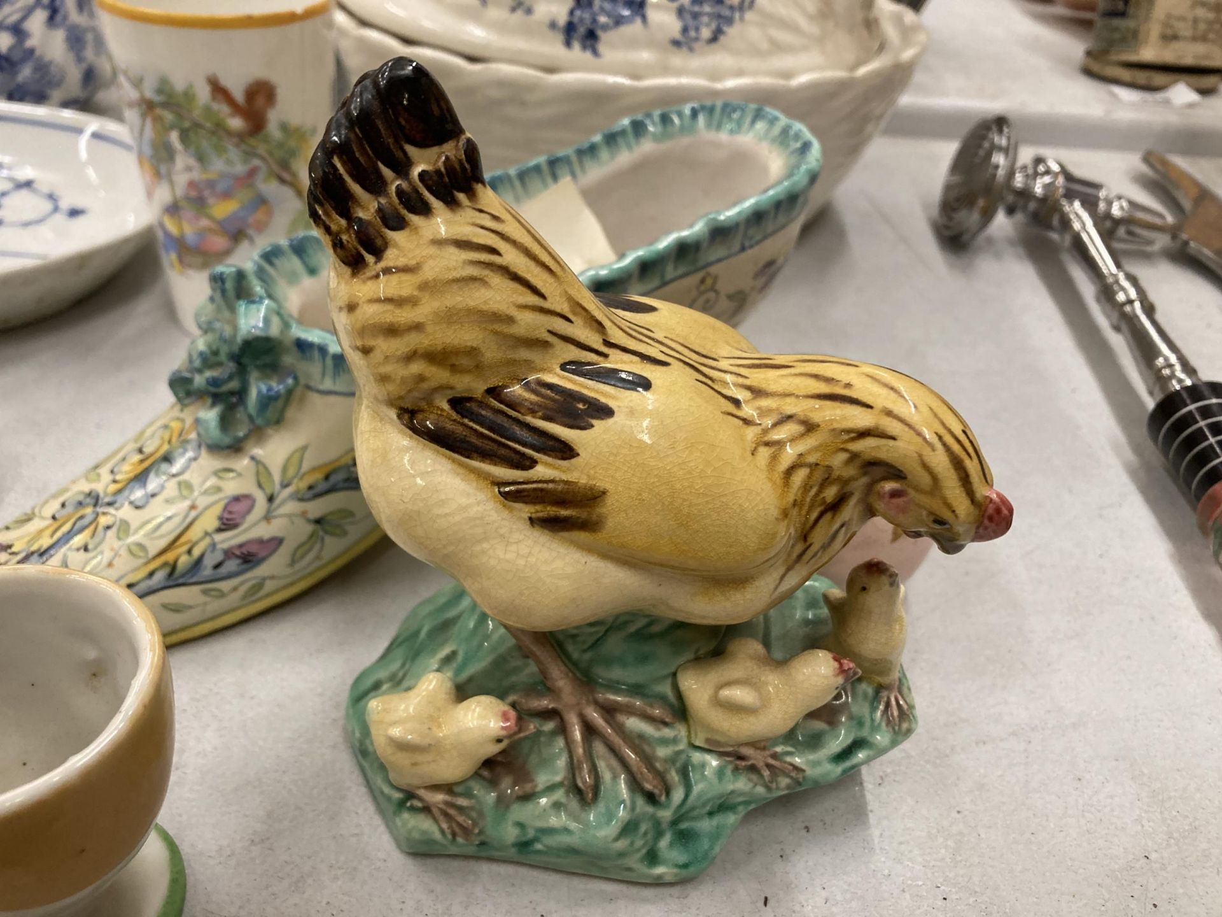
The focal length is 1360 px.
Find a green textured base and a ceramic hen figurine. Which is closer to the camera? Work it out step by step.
Green textured base: pixel (621, 802), depth: about 25.6 cm
Ceramic hen figurine: pixel (596, 418), depth: about 22.5 cm
Comparison: 22.5 < 25.6
Answer: ceramic hen figurine
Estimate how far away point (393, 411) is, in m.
0.232
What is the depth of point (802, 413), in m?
0.232
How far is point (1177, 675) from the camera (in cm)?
32.6
